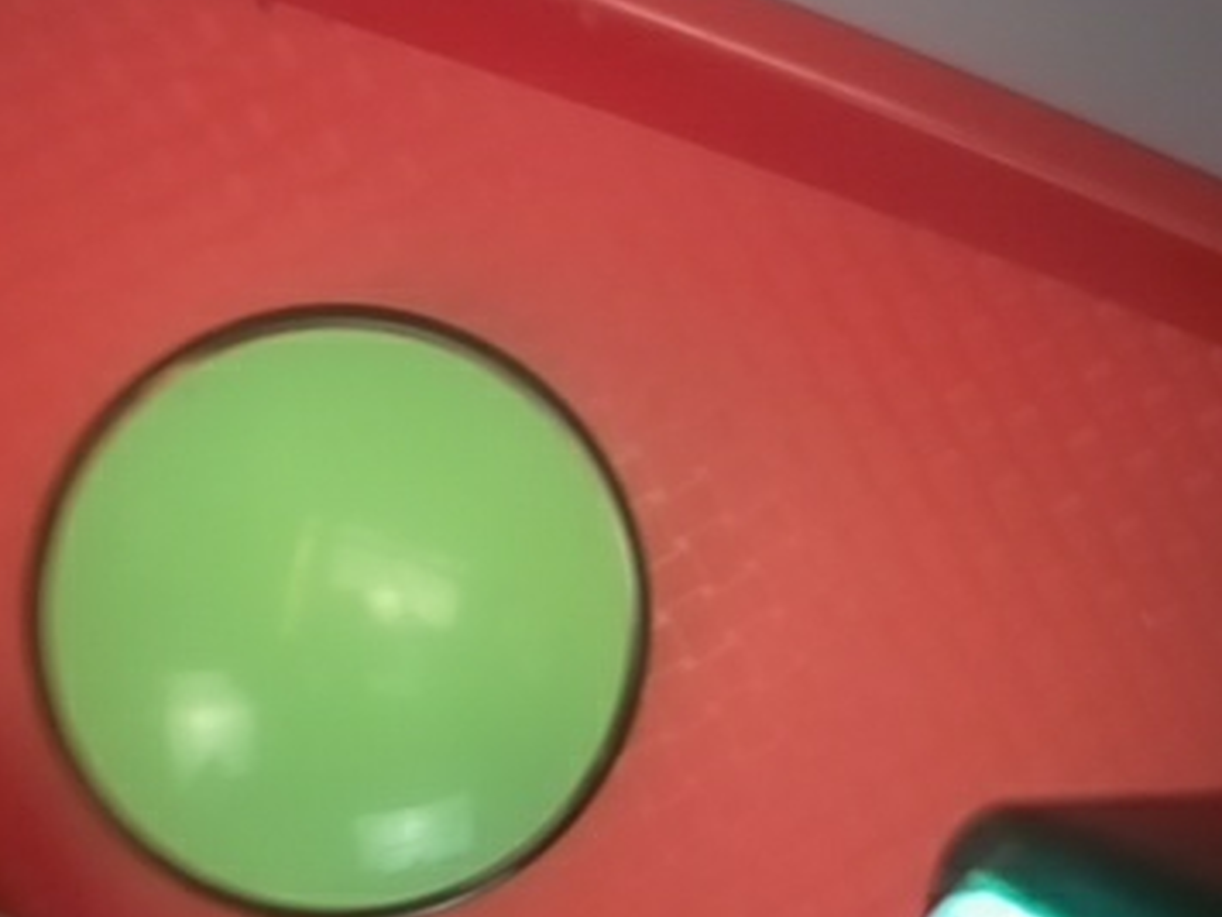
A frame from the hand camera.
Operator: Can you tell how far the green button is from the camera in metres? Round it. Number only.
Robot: 0.14
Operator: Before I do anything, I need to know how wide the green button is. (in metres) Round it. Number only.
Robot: 0.07
